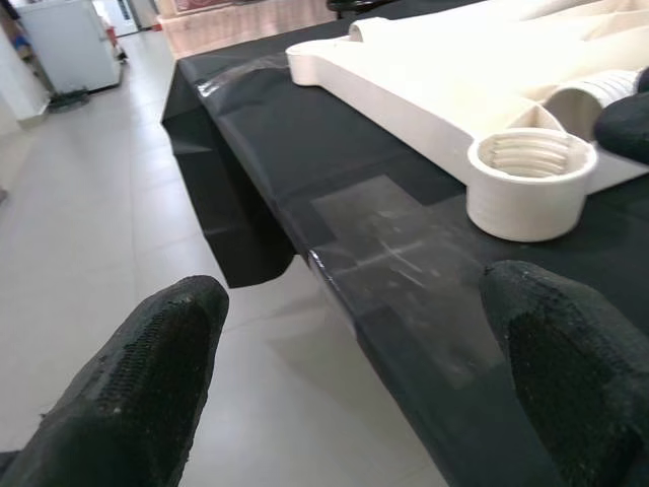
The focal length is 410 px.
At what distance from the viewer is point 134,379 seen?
0.212 ft

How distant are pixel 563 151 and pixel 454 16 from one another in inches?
12.47

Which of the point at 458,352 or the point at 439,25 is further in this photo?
the point at 439,25

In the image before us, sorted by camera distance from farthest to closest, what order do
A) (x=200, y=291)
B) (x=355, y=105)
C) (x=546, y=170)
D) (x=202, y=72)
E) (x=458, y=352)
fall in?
1. (x=202, y=72)
2. (x=355, y=105)
3. (x=546, y=170)
4. (x=458, y=352)
5. (x=200, y=291)

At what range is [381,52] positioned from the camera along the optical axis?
16.51 inches

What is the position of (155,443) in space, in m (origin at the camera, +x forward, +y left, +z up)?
(0.065, 0.028, -0.032)

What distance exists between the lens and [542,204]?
196 millimetres

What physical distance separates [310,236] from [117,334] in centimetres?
18.1

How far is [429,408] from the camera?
0.502 feet

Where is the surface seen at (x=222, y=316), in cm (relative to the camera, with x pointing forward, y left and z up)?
(10.1, 2.6, -1.8)

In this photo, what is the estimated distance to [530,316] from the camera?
0.079 meters

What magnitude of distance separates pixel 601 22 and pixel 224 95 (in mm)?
406

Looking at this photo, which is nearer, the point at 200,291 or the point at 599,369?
the point at 599,369

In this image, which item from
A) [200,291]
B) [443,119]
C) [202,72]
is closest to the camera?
[200,291]

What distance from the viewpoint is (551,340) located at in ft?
0.239

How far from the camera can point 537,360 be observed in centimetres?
7.7

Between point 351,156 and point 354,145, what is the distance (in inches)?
0.77

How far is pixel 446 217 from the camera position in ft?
0.792

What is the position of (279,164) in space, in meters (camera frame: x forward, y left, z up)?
(0.331, 0.040, 0.065)

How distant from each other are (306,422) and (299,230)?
0.671m

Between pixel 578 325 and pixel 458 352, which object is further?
pixel 458 352

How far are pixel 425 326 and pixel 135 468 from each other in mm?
144

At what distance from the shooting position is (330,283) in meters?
0.219
